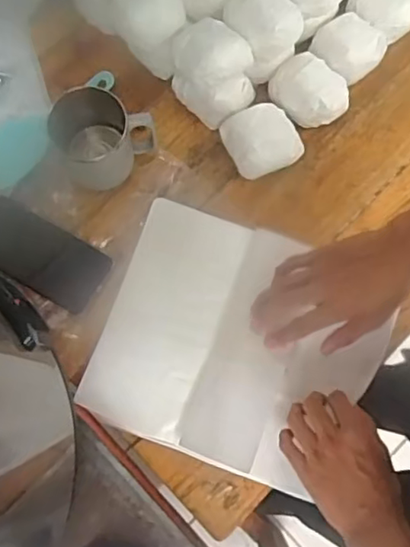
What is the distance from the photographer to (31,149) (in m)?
0.68

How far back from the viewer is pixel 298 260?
61.4cm

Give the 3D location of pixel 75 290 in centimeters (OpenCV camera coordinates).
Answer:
(-14.4, 1.9, 66.9)

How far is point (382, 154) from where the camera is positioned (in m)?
0.72

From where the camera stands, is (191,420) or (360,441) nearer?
(360,441)

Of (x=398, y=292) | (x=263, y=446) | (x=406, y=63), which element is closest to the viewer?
(x=398, y=292)

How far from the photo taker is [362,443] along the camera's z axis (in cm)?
57.3

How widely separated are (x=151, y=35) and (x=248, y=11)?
11.2 centimetres

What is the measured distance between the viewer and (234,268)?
684 mm

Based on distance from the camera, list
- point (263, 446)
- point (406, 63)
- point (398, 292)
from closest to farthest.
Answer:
point (398, 292) < point (263, 446) < point (406, 63)

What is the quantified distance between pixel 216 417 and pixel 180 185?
25.9 centimetres

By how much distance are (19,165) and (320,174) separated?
0.35m

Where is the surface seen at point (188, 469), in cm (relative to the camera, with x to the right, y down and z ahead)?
(-1.8, 20.5, 65.1)

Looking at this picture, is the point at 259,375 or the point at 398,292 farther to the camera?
the point at 259,375

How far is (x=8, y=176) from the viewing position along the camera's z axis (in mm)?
674

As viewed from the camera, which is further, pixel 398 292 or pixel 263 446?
pixel 263 446

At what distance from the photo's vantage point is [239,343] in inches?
26.41

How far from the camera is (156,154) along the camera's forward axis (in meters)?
0.69

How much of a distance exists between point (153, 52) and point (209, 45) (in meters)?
0.08

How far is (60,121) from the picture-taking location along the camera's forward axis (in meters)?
0.61

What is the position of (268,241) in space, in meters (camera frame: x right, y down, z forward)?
(0.072, -0.037, 0.686)

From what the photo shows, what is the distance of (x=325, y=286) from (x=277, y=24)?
11.61 inches

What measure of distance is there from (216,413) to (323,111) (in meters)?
0.36
